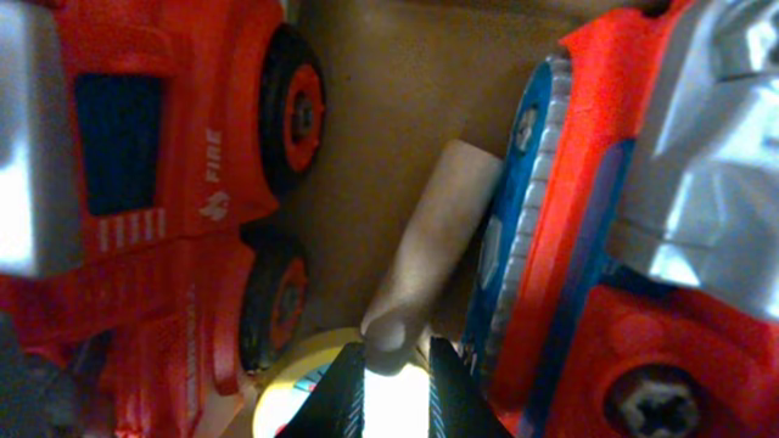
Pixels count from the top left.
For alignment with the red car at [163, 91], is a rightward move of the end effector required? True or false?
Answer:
false
